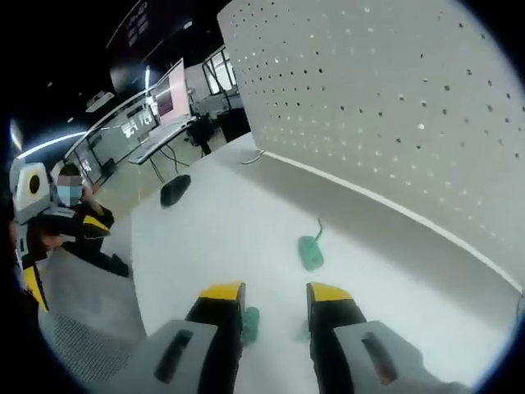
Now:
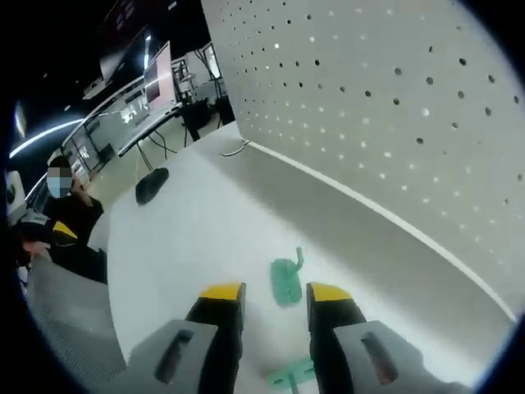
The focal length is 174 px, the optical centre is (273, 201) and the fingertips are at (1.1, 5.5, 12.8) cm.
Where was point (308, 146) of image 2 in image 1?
[317, 152]
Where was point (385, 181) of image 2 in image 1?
[383, 176]
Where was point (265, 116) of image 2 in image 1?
[278, 127]
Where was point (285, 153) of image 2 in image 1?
[298, 159]
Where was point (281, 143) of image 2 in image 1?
[294, 151]
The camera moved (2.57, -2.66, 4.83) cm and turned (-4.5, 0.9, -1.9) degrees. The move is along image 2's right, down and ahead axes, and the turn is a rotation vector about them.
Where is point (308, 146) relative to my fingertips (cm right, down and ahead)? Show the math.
Same point in image 1: (317, 152)
Lens distortion: small
Corrected for the turn = (317, 152) rotated by (4.5, -0.9, 1.9) degrees = (317, 139)
Shift in x = 317 - 308 = 9 px, too small to triangulate
Estimated depth ≈ 21.3 cm
Right of the camera ≈ 4.4 cm
Down from the camera ≈ -7.1 cm
From the fingertips = (right, down, depth) - fingertips = (4.4, -7.1, 21.3) - (1.1, 5.5, 12.8) = (3.3, -12.6, 8.5) cm
Between the fingers? no
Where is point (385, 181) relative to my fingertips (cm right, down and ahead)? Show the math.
Same point in image 1: (383, 176)
Lens distortion: too large to triangulate
Estimated depth ≈ 14.9 cm
Right of the camera ≈ 11.2 cm
Down from the camera ≈ -2.0 cm
From the fingertips = (right, down, depth) - fingertips = (11.2, -2.0, 14.9) - (1.1, 5.5, 12.8) = (10.1, -7.5, 2.1) cm
Between the fingers? no
